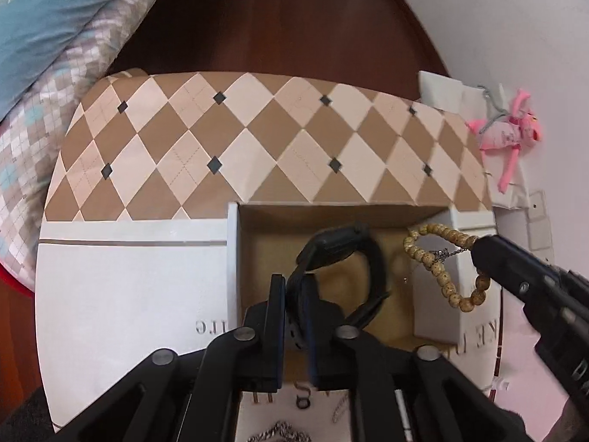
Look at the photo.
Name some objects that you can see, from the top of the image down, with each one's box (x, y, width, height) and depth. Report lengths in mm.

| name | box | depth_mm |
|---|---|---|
| brown cardboard box | [238, 204, 207, 177] | 234 |
| silver chain bracelet | [331, 392, 18, 32] | 202 |
| black ring | [296, 396, 15, 14] | 199 |

